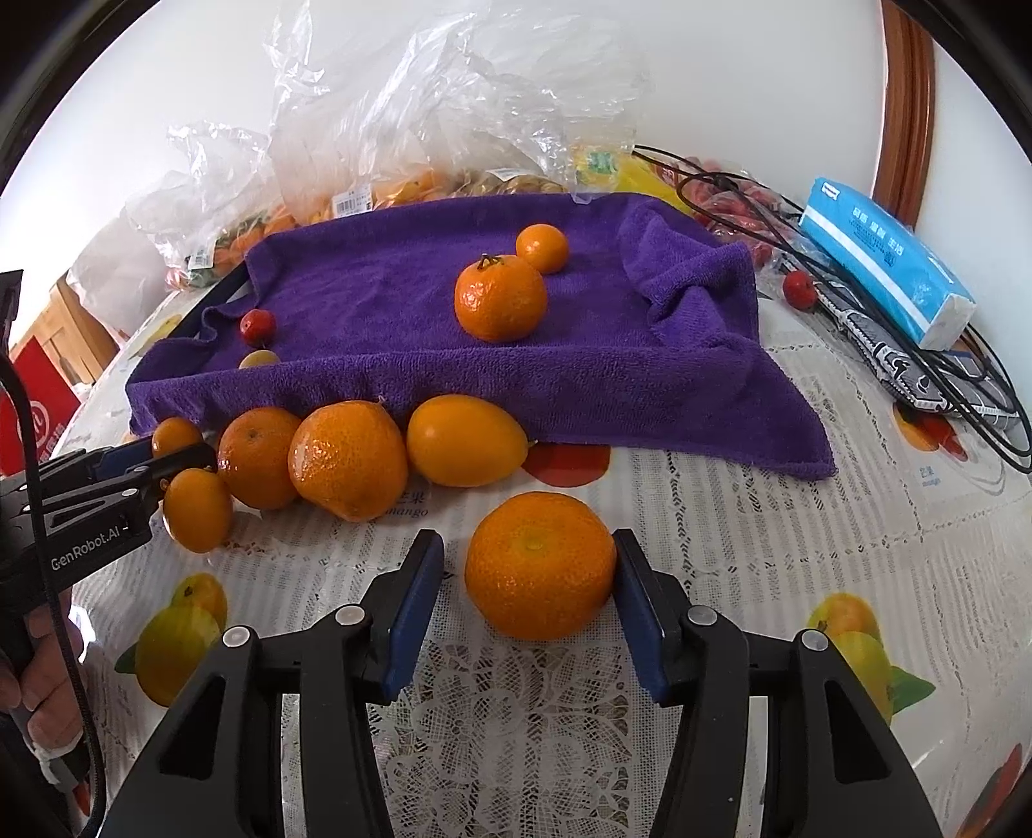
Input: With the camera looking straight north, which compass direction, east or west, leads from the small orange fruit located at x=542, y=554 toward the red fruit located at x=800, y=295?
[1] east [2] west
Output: [1]
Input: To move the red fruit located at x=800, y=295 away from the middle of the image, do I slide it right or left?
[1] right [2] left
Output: [1]
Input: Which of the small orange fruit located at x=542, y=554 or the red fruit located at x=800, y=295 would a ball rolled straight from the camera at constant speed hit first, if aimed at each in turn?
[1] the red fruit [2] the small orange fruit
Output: [2]
